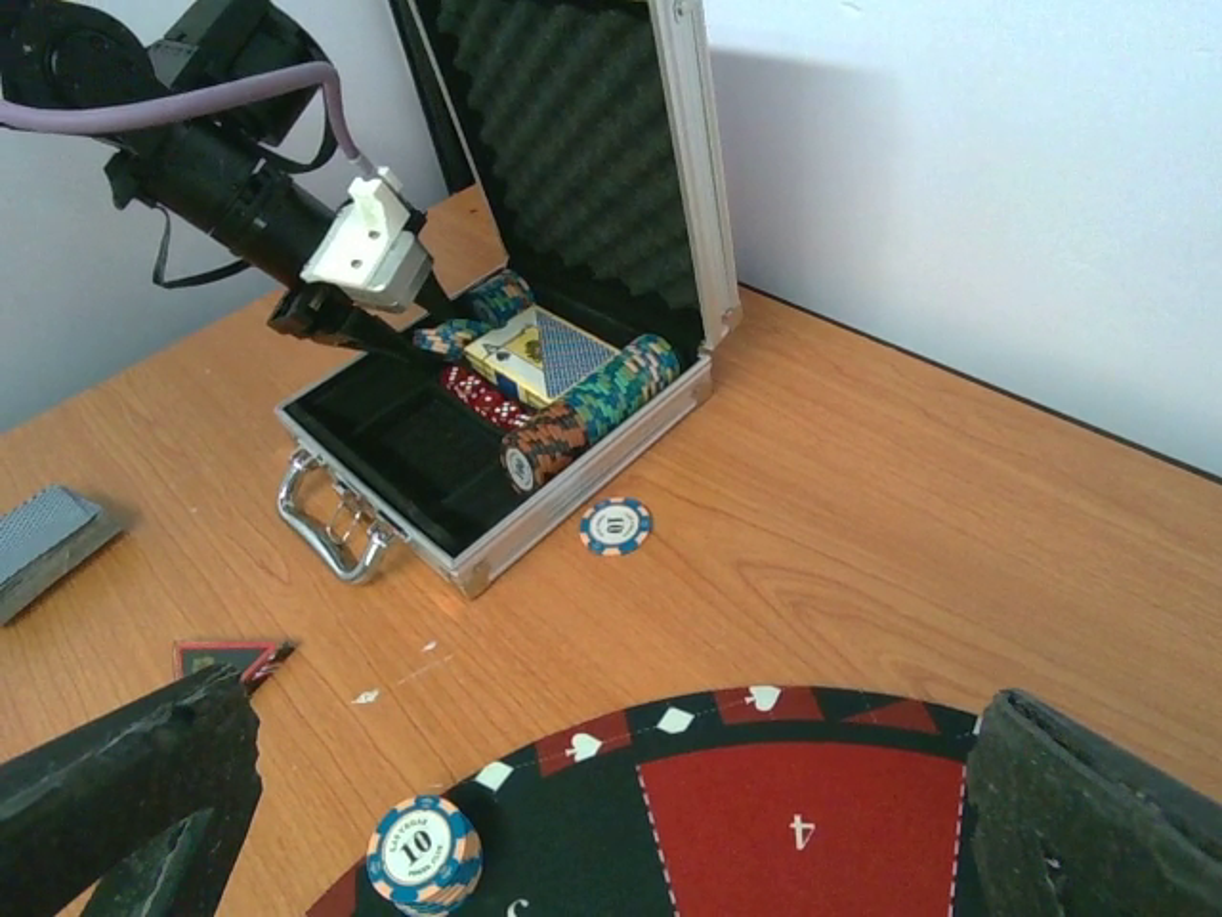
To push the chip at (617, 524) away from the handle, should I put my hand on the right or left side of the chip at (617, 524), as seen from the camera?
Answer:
left
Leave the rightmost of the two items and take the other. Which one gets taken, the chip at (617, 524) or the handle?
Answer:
the handle
